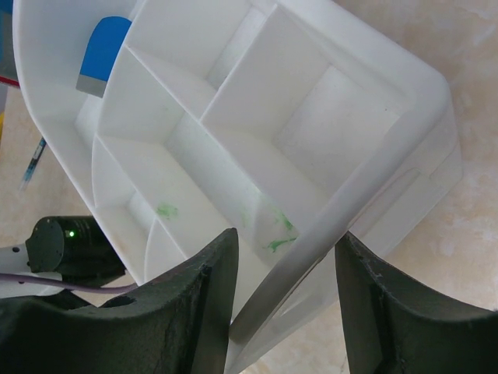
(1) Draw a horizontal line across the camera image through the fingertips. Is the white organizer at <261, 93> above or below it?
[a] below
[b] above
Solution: b
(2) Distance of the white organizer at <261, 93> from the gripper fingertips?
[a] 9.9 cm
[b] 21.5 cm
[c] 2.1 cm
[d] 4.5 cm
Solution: a
